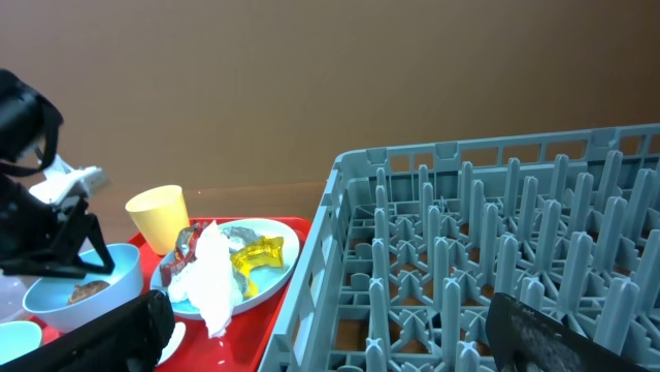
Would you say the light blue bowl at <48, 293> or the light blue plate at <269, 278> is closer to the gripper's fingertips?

light blue plate

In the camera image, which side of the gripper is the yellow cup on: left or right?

left

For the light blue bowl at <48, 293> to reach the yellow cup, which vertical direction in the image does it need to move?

up

